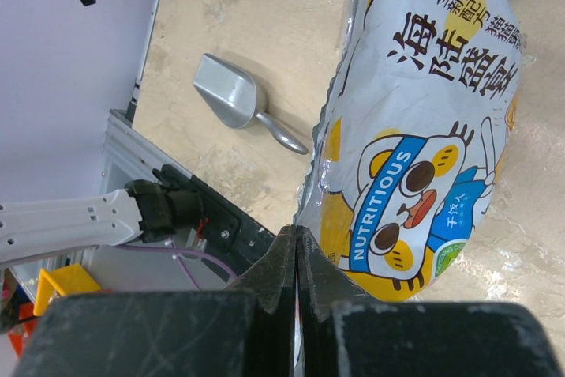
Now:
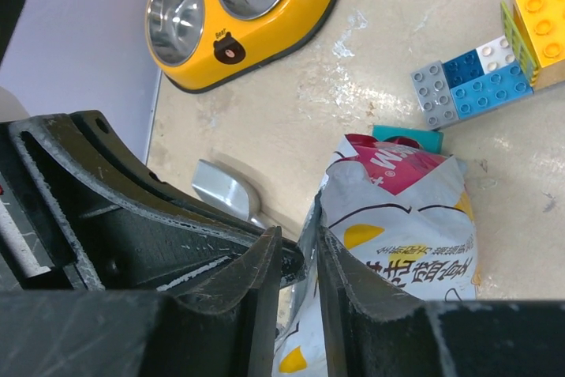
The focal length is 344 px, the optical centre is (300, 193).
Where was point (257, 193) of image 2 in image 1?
[265, 91]
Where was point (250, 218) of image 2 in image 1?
[255, 115]
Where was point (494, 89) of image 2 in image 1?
out of view
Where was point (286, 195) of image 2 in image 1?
[296, 92]
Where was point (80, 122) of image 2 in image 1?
moved
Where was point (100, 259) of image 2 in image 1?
moved
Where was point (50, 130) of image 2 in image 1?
moved
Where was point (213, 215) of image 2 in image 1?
moved
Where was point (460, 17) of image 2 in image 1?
out of view
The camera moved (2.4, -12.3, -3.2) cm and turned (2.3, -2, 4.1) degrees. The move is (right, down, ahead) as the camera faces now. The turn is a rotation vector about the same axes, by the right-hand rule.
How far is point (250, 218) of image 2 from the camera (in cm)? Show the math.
Same point in image 1: (255, 115)
Lens distortion: small
Without the rotation = (255, 115) rotated by (-2.3, 2, -4.1) degrees = (263, 133)
Parallax in y = 133 - 218 = -85 px
Pixels from centre = 133 - 193 = -60 px
Depth = (focal length * move down - pixels from centre * move ahead) / parallax = (344 * (-12.3) - (-60) * (-3.2)) / (-85) = (-4231.2 - 192) / (-85) = -4423.2 / (-85) = 52.0 cm
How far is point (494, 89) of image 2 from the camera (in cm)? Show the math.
Same point in image 1: out of view, so can't triangulate
Depth: about 32.0 cm
